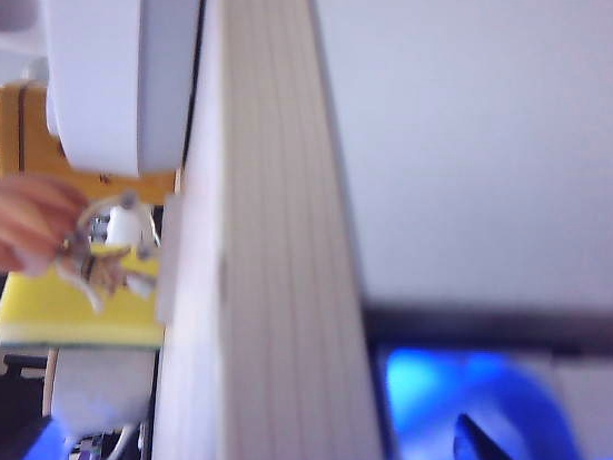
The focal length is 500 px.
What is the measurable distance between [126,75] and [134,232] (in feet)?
0.314

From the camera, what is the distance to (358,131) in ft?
0.343

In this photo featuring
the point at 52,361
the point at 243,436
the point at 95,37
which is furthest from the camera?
the point at 52,361

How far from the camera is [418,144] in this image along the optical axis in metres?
0.105

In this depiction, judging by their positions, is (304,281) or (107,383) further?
(107,383)

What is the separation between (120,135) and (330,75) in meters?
0.125

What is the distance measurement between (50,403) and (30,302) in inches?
4.79

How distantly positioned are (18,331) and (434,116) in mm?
307

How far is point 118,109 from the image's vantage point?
0.641 feet

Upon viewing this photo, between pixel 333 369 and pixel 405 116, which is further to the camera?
pixel 405 116

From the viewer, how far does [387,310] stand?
8.8 centimetres

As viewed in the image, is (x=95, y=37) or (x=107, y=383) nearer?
(x=95, y=37)

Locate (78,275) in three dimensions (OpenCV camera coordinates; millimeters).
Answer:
(-112, 22, 249)

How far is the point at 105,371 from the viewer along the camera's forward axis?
41.4 centimetres

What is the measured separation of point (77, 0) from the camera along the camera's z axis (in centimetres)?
16.7

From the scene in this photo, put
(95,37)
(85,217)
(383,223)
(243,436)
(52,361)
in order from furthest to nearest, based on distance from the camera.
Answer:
(52,361) > (85,217) > (95,37) > (383,223) > (243,436)

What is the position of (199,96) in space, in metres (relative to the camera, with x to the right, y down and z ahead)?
(-0.037, -0.046, 0.173)

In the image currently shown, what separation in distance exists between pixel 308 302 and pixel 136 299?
0.284m

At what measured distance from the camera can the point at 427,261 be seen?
0.308 feet

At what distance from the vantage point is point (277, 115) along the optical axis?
10.4 cm

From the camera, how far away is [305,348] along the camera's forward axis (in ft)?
0.263

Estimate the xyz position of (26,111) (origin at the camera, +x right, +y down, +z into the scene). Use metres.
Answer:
(-0.215, -0.091, 0.387)
